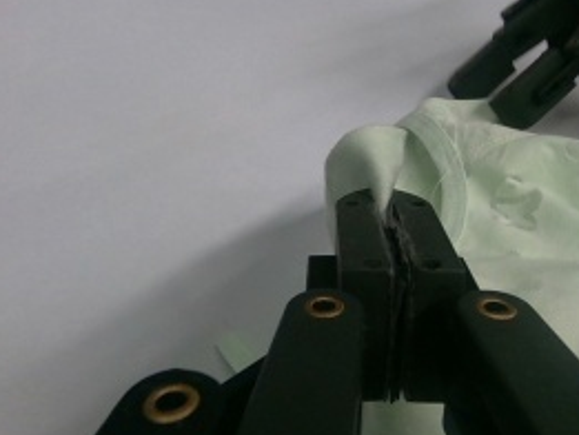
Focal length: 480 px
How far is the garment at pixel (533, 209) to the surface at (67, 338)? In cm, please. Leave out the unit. 16.9
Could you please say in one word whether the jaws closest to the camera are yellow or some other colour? Black
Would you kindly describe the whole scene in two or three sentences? A black gripper with brass-coloured rings at its joints is pinching part of a pale green piece of fabric. The fabric lies on a plain, whitish surface, and another dark gripper-like object is visible in the top right corner. Soft shadows fall across the surface.
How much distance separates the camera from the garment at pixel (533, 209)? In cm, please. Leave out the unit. 17.4
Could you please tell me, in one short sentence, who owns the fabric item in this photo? I'm afraid the photo can't tell me who owns it.
